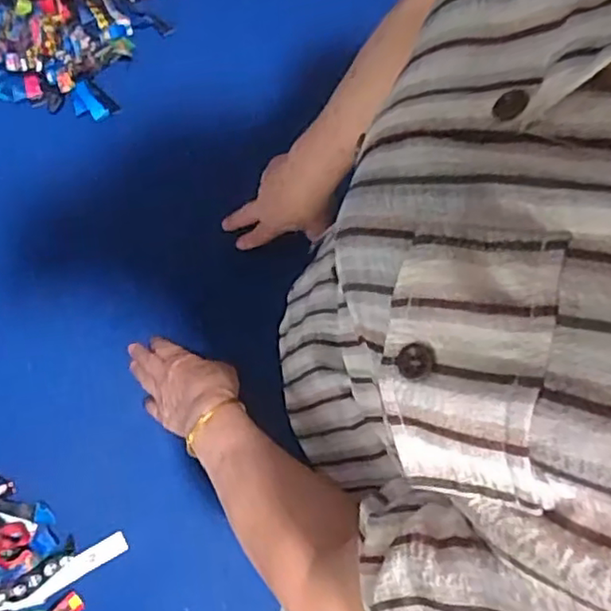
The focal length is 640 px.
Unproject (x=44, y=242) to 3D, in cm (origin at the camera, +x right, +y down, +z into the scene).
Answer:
(-34.0, -8.2, 77.9)

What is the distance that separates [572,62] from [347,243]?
0.323 ft

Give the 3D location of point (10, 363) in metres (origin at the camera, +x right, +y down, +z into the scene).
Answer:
(-0.365, 0.072, 0.735)

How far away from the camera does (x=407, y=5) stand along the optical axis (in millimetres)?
498

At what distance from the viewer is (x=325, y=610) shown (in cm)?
37.0

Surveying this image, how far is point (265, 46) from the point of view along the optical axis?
0.877 m

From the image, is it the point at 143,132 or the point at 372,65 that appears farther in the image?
the point at 143,132

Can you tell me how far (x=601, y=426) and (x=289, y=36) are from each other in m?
0.806

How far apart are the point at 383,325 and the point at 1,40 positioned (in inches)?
29.96

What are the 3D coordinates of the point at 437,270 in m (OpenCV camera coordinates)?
(0.042, -0.012, 0.224)

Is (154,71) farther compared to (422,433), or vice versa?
(154,71)

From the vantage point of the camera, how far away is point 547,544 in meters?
0.206

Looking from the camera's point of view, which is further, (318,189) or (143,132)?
(143,132)

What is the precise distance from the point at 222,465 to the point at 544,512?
0.320 m

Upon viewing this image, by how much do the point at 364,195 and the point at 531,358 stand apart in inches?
3.90

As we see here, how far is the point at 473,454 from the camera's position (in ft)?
0.720

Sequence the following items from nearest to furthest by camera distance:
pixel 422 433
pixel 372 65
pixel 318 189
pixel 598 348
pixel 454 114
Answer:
pixel 598 348, pixel 422 433, pixel 454 114, pixel 372 65, pixel 318 189

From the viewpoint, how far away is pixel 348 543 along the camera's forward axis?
1.343ft

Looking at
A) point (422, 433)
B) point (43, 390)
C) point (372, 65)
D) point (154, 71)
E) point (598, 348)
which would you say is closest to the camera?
point (598, 348)

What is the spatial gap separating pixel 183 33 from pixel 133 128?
0.529ft

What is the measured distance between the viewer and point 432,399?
0.225 meters

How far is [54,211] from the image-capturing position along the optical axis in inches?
30.84

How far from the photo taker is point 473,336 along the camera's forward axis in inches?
8.76
